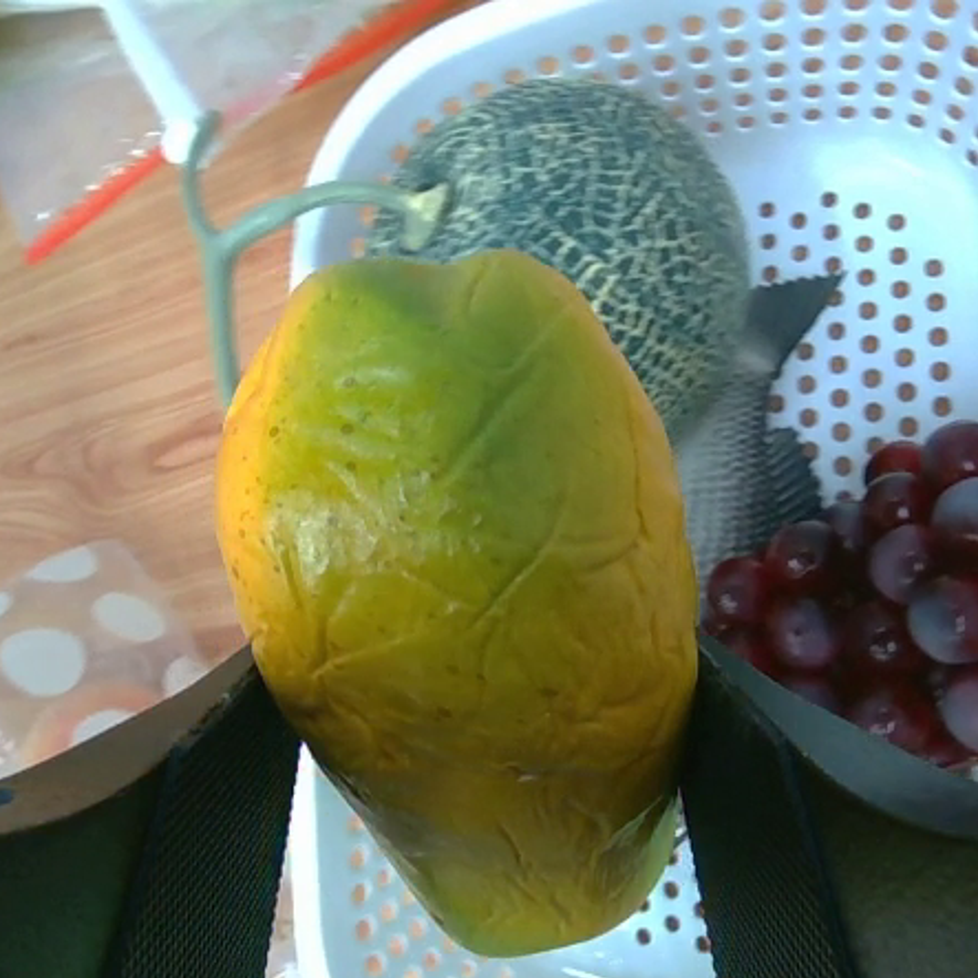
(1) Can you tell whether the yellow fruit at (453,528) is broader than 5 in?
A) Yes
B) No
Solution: B)
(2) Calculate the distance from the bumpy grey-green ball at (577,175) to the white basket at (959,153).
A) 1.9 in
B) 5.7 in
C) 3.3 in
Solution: B)
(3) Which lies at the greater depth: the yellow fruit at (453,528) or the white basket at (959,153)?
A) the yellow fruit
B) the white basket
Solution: B)
